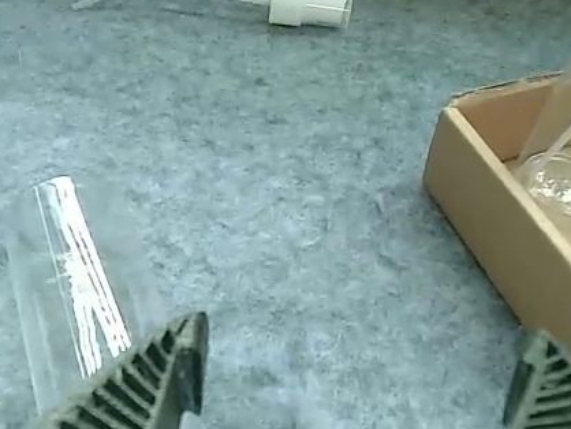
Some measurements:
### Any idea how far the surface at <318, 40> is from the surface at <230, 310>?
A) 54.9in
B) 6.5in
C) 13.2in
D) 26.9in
B)

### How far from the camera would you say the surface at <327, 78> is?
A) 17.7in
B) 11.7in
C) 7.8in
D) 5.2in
B)

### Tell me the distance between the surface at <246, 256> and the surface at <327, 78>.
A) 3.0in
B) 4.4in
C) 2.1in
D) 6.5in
B)

